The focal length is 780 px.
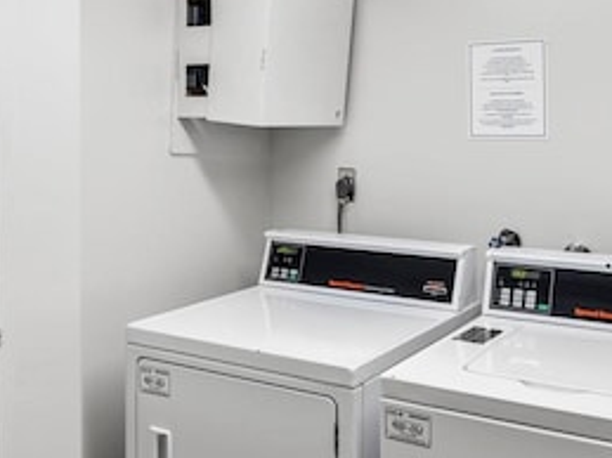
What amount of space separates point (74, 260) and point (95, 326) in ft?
0.80

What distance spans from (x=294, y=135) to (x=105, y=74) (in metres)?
0.86

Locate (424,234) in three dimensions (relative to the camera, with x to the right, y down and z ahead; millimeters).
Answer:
(414, 14, 2718)

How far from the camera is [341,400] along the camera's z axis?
73.1 inches

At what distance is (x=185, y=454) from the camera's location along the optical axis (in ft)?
7.04

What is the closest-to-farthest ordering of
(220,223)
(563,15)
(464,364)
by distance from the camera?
(464,364) < (563,15) < (220,223)

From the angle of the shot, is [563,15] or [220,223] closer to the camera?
[563,15]

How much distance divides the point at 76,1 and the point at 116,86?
29 centimetres

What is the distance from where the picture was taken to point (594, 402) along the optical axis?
1.58 m

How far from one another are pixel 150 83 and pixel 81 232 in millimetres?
528

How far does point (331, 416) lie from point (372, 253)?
74 cm

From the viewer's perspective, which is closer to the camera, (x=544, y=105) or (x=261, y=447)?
(x=261, y=447)

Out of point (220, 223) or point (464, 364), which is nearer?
point (464, 364)

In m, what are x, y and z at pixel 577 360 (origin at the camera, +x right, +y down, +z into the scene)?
(0.65, 0.31, 1.87)

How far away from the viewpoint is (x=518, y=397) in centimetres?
163

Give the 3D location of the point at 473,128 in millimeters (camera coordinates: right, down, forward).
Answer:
(566, -341, 2580)

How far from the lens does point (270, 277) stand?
272 centimetres

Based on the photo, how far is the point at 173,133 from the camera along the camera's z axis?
258 centimetres

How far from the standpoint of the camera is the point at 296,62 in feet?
8.35

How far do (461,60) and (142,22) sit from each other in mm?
1052

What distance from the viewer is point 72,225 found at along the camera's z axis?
224 cm

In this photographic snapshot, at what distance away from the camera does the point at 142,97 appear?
8.08 ft

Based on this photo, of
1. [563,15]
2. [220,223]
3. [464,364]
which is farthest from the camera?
[220,223]
